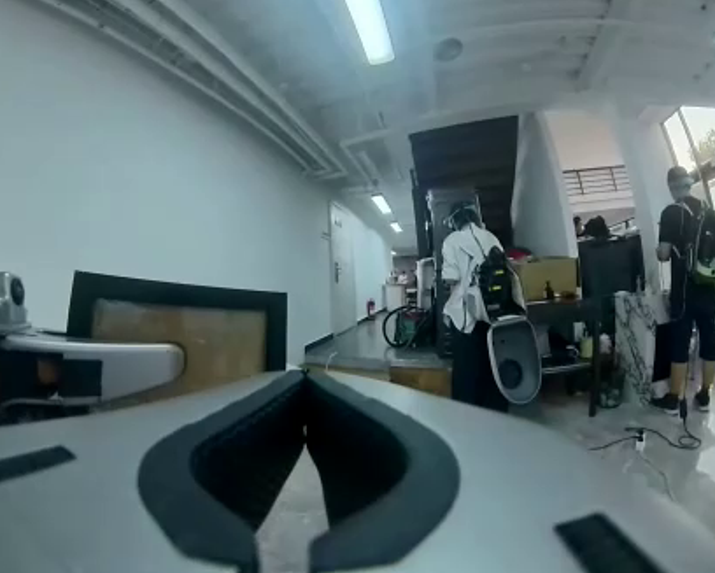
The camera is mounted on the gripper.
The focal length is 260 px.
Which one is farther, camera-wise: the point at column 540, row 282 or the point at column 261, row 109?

The point at column 540, row 282.

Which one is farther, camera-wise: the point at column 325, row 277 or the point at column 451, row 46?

The point at column 325, row 277.

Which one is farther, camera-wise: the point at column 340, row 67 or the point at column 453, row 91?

The point at column 453, row 91.

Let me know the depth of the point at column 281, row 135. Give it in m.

2.34 meters.

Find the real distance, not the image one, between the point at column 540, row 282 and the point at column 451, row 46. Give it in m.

1.88 meters.

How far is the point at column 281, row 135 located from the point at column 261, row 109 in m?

0.64 meters.

